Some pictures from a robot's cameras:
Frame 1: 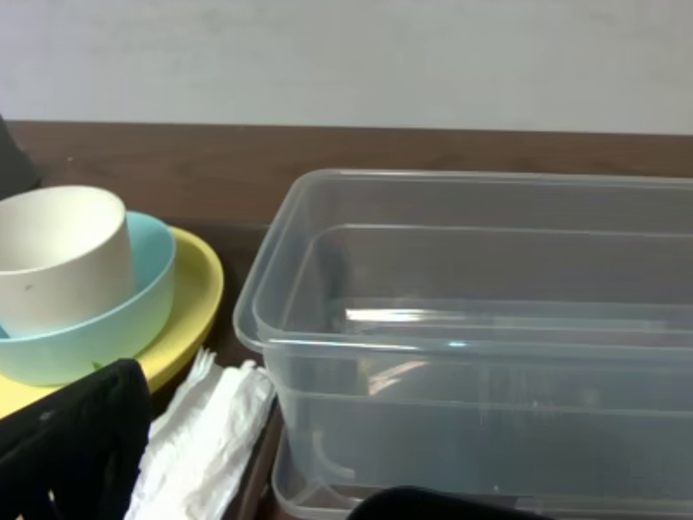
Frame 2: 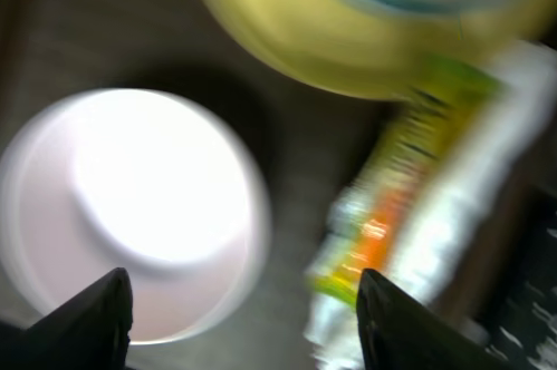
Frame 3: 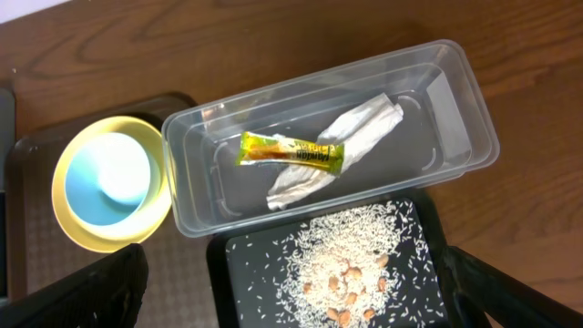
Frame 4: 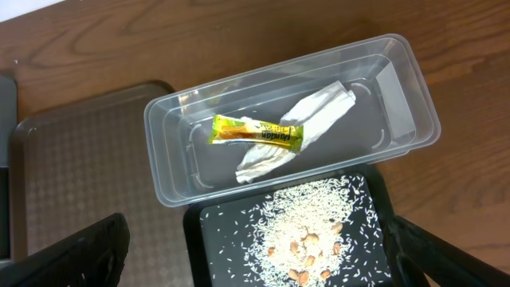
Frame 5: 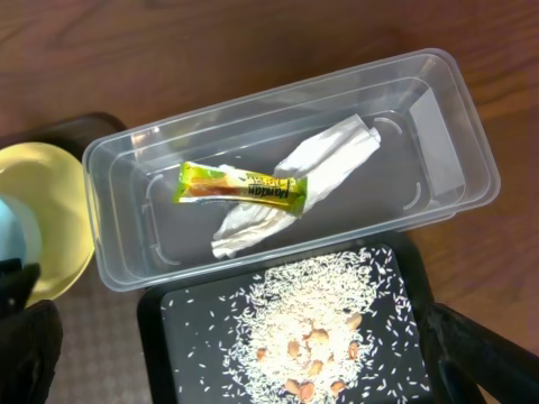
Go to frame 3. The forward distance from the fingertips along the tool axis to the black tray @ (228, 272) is 214 mm.
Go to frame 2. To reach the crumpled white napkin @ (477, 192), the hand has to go right.
